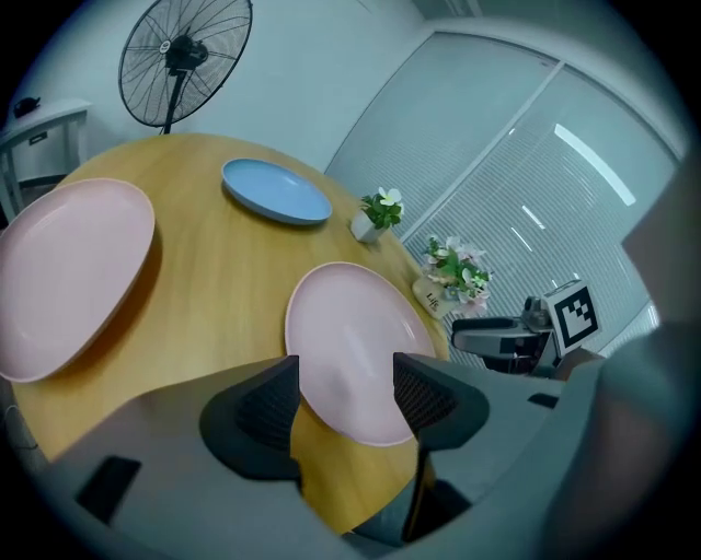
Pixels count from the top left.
Q1. Is point (420, 234) farther from the camera than point (362, 261), or is it the other way around?
A) point (420, 234)
B) point (362, 261)
A1. A

Q2. Does point (231, 166) fall at a range of less than 10 centimetres from the camera?
A) No
B) Yes
A2. A

Q3. which one closer to camera, point (206, 325) or point (231, 255)?
A) point (206, 325)
B) point (231, 255)
A3. A

Q4. Between point (420, 234) and point (362, 261), what's the distance?
A) 141.2 centimetres
B) 66.3 centimetres
A4. B

Q5. Which object, point (288, 256) or point (482, 246), has more distance to the camera?
A) point (288, 256)
B) point (482, 246)
A5. B

Q6. Judging from the image, how far is point (288, 256) from point (231, 166)?
A) 12.4 centimetres
B) 6.3 centimetres
C) 3.2 centimetres
D) 24.4 centimetres
A6. D

Q7. Can you measure point (231, 255) to point (206, 325)?
A) 9.8 centimetres
B) 14.2 centimetres
C) 20.4 centimetres
D) 29.5 centimetres
A7. A

